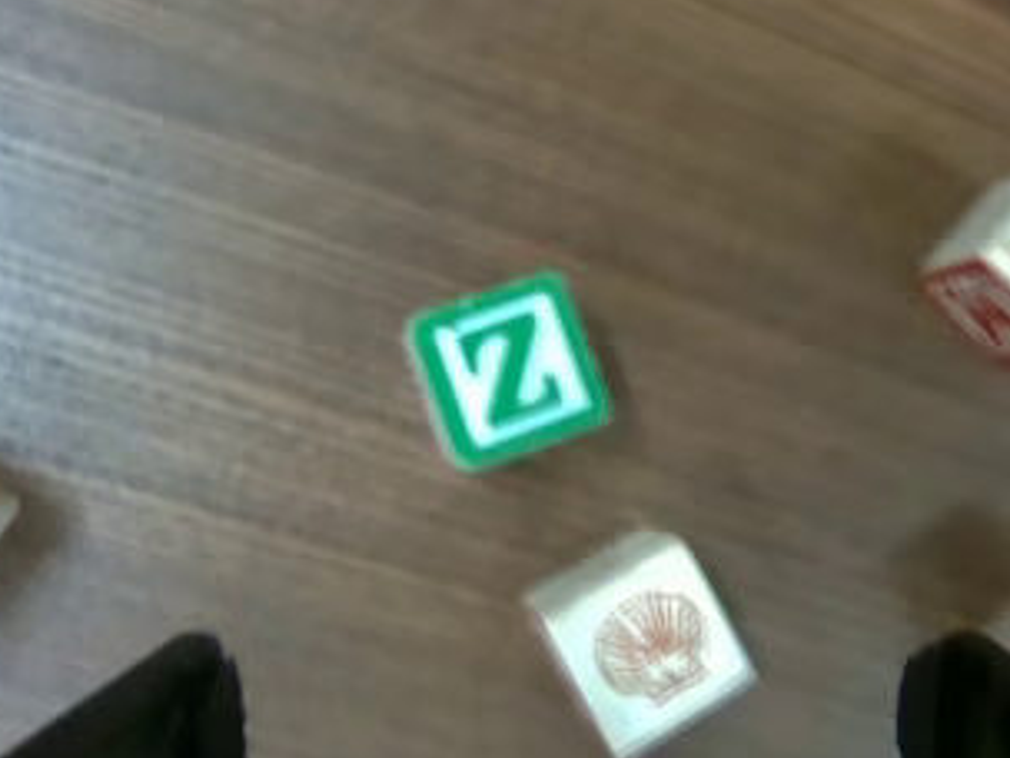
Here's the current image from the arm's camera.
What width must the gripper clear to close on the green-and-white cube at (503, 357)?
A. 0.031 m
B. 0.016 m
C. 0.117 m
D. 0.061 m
A
